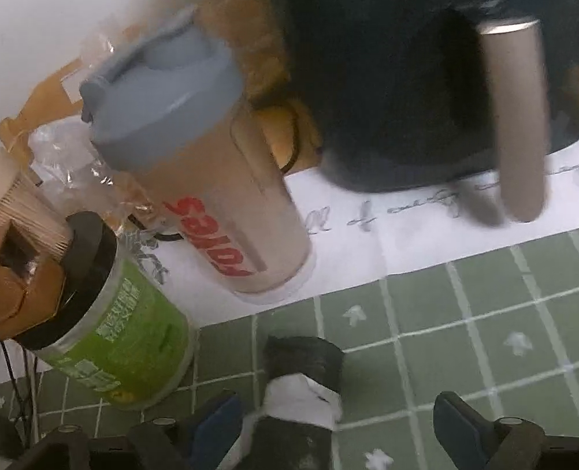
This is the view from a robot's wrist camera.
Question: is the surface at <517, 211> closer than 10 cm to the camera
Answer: no

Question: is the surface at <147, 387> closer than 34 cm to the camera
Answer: yes

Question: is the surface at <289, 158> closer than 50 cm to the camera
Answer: yes

